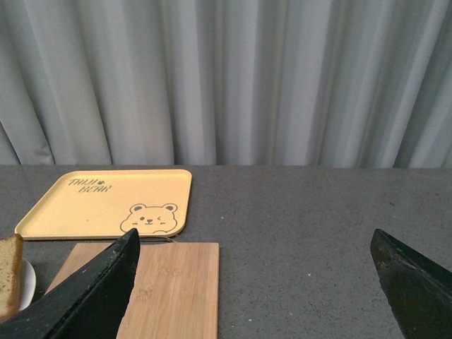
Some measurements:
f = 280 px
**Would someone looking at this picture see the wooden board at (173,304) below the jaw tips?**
Yes.

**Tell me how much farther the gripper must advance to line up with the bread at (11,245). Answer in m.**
About 0.217 m.

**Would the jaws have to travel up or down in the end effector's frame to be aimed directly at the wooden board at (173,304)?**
Go down.

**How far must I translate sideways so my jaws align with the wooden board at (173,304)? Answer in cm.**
Best guess: 7.9 cm left.

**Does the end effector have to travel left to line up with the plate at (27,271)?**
Yes

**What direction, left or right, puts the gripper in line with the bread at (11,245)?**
Left!

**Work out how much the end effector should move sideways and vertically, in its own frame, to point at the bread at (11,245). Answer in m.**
Move 0.318 m left and 0.221 m down.

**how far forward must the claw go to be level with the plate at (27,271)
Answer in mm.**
202 mm from the fingertips.

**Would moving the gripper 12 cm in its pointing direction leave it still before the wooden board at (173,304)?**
Yes

